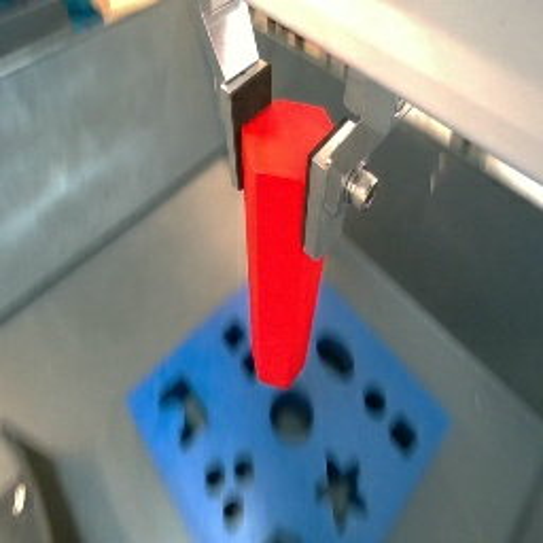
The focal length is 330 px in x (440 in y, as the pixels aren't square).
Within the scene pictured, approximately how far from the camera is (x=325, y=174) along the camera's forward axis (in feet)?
0.37

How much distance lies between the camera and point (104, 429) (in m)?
0.37

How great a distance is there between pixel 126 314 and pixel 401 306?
366 mm

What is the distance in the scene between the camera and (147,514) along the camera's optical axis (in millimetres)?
333

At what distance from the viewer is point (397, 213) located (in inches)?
16.55

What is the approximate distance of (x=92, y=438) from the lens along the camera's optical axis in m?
0.37

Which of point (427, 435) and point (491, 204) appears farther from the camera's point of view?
point (491, 204)

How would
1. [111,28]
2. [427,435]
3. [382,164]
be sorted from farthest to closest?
[111,28] > [382,164] > [427,435]

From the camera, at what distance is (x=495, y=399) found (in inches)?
14.86

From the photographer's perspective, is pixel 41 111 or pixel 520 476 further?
pixel 41 111

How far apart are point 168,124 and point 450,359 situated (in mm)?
480

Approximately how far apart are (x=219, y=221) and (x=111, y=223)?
164 mm

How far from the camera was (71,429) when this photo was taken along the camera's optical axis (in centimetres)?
37.3

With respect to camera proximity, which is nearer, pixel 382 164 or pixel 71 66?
pixel 382 164

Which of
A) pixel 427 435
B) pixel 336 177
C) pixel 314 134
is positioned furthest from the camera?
pixel 427 435

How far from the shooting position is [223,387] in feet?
1.11

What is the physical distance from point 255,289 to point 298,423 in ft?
0.76

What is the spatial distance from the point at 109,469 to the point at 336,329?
271 mm

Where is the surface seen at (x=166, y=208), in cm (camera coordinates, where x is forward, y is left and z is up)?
(52.7, 15.8, 7.5)

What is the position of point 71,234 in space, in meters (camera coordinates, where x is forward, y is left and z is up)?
(0.475, 0.281, 0.040)

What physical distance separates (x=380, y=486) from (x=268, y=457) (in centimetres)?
10.3

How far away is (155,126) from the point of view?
522 mm

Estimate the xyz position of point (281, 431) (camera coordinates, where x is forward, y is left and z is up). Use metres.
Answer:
(0.359, -0.017, -0.131)
